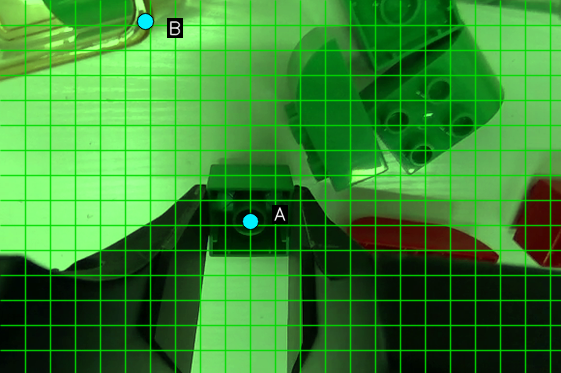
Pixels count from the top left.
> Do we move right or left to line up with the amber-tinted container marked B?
left
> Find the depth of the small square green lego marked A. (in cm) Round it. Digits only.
15
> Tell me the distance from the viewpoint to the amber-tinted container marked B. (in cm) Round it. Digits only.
7
